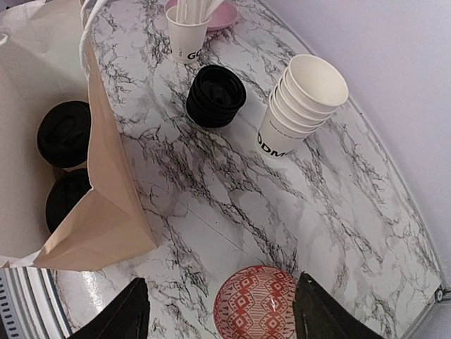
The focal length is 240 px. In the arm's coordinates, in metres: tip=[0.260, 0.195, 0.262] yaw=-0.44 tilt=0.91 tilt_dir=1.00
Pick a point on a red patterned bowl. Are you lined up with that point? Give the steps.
Red patterned bowl: pixel (254, 300)
Going straight down, the gripper lands at: (190, 281)
Offset right in the image ≈ 0.091 m
Offset up in the image ≈ -0.030 m
Image right, in the arm's axes = (cos(yaw), sin(yaw)) = (cos(-0.44), sin(-0.44)) = (0.905, -0.426)
Image up, in the arm's axes = (-sin(yaw), cos(yaw)) = (0.426, 0.905)
Move = offset right × image right + offset up × image up = 0.091 × (0.905, -0.426) + (-0.030) × (0.426, 0.905) = (0.070, -0.066) m
Target = tip + move = (0.260, 0.195) + (0.070, -0.066) = (0.330, 0.129) m
Distance to move = √(0.070² + (-0.066)²) = 0.096 m
Lined up (within 0.02 m)? 0.096 ≥ 0.02, so no
